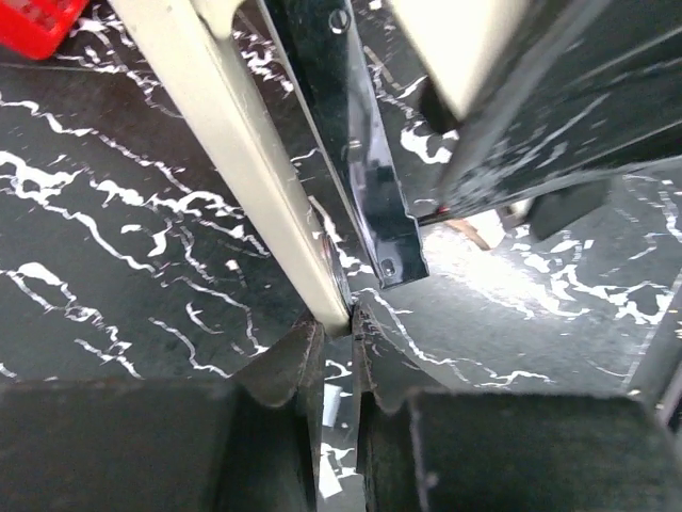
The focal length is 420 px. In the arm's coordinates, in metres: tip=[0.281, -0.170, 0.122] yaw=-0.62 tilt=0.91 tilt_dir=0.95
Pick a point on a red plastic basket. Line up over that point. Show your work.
Red plastic basket: at (33, 21)
Spot straight below the gripper: (337, 313)
Offset right in the picture ≈ -0.169 m
Offset up in the picture ≈ 0.151 m
Picture right, in the arm's axes = (cos(yaw), sin(yaw)) = (cos(-0.62), sin(-0.62)) = (0.814, -0.581)
Picture up, in the arm's axes = (-sin(yaw), cos(yaw)) = (0.581, 0.814)
Move = offset right · picture right + offset up · picture up = -0.169 · (0.814, -0.581) + 0.151 · (0.581, 0.814) = (-0.050, 0.221) m
New position = tip + move = (0.281, -0.170) + (-0.050, 0.221) = (0.231, 0.051) m
Length of the move = √((-0.050)² + 0.221²) = 0.227 m
Already lined up (within 0.02 m)? 0.227 ≥ 0.02, so no
